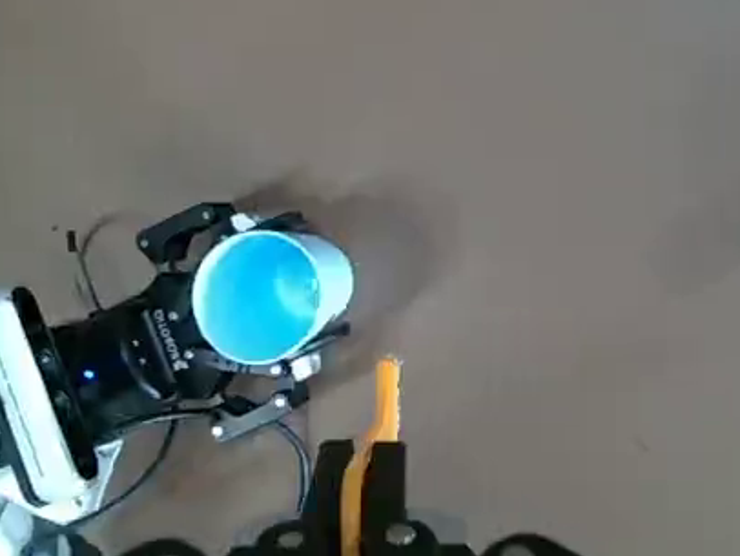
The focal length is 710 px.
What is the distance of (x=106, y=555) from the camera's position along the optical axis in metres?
0.590

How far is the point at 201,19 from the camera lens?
47.5cm

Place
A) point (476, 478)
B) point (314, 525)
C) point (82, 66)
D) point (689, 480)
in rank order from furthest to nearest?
point (82, 66) → point (476, 478) → point (689, 480) → point (314, 525)

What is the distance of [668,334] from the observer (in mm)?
402

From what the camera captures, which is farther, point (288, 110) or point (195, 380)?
point (288, 110)

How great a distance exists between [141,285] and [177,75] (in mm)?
156

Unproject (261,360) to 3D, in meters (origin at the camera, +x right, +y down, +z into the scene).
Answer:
(-0.059, 0.044, 0.394)

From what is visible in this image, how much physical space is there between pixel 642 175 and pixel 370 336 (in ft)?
0.651

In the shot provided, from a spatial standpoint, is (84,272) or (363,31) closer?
(363,31)

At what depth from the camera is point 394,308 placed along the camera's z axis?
0.461 meters

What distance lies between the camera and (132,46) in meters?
0.498

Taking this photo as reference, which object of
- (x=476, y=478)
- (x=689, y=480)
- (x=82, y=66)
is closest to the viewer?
(x=689, y=480)

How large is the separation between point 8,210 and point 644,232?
18.67 inches

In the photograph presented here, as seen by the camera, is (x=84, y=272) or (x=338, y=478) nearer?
(x=338, y=478)

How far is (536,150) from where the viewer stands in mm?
410

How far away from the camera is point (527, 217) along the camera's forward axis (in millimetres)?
419

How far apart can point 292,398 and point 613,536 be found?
21.4 cm

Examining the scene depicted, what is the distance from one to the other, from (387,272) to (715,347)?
0.657 ft

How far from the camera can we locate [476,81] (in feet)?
1.361

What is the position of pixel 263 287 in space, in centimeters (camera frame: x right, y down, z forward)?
(-6.1, 0.5, 41.3)

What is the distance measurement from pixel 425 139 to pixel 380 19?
8.0cm

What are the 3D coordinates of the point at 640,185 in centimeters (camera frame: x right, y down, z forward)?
(15.4, -5.3, 39.2)

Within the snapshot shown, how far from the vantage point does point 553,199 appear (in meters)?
0.411
